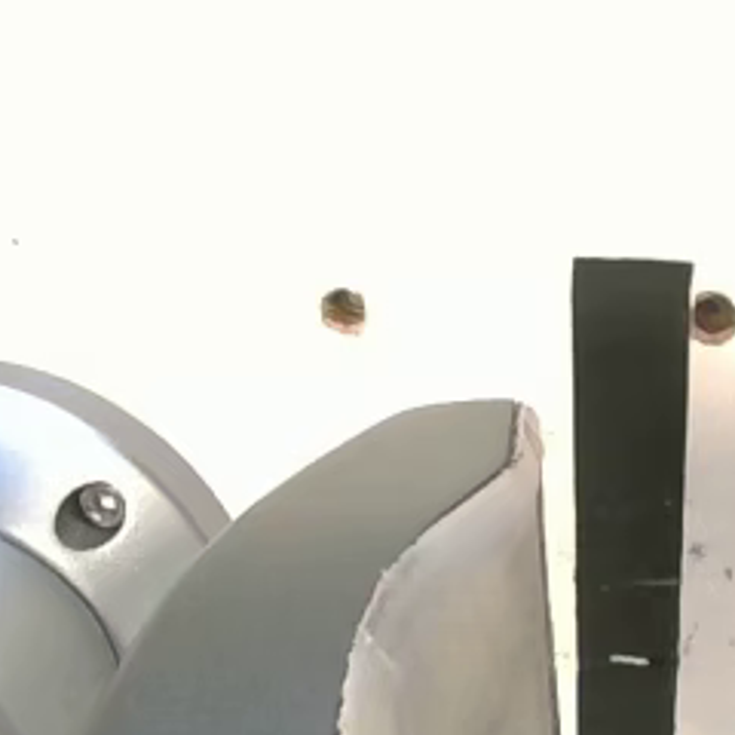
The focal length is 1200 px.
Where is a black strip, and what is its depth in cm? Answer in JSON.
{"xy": [629, 301], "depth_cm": 20.4}
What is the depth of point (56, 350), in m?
0.225
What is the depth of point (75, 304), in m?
0.220
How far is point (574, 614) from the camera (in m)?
0.237
